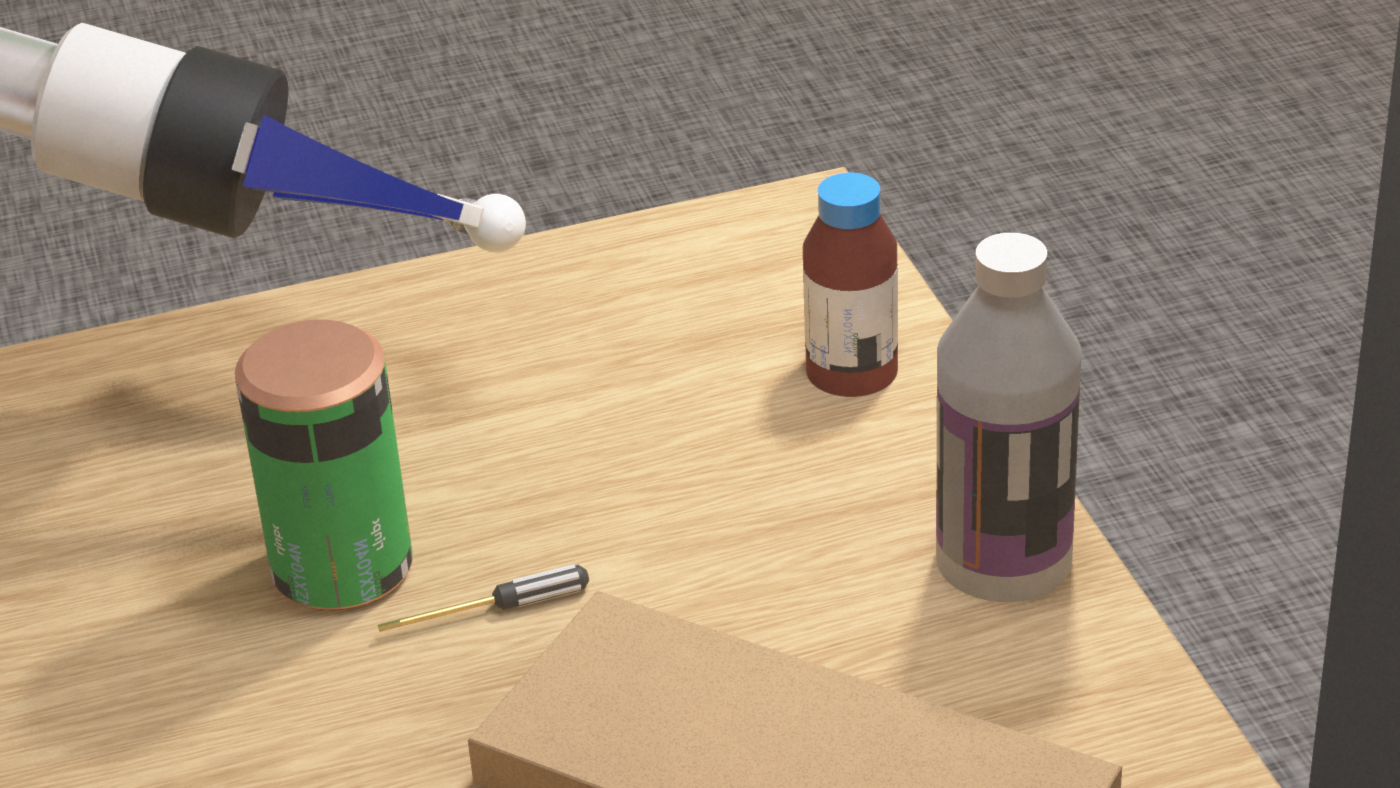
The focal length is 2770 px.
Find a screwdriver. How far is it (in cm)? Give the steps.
Pixel: (513, 594)
Edges: (378, 627), (588, 575)
Apparent span = √((588 − 378)² + (627 − 575)²) = 216 px
Real span ≈ 9.8 cm
Distance from the camera = focal length × real span ÷ apparent span = 2770 × 9.8 ÷ 216 = 125.7 cm
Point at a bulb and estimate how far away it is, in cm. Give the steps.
Pixel: (495, 223)
Edges: (474, 242), (505, 196)
Apparent span = √((505 − 474)² + (242 − 196)²) = 55 px
Real span ≈ 2.6 cm
Distance from the camera = focal length × real span ÷ apparent span = 2770 × 2.6 ÷ 55 = 130.9 cm
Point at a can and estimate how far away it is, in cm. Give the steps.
Pixel: (325, 463)
Edges: (302, 321), (350, 608)
Apparent span = √((350 − 302)² + (608 − 321)²) = 291 px
Real span ≈ 13.3 cm
Distance from the camera = focal length × real span ÷ apparent span = 2770 × 13.3 ÷ 291 = 126.6 cm
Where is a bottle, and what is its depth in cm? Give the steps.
Pixel: (1007, 430)
Edges: (937, 416), (1078, 418)
Apparent span = √((1078 − 937)² + (418 − 416)²) = 141 px
Real span ≈ 6.1 cm
Distance from the camera = focal length × real span ÷ apparent span = 2770 × 6.1 ÷ 141 = 119.8 cm
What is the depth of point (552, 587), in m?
1.258
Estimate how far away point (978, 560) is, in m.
1.238
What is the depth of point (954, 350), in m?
1.191
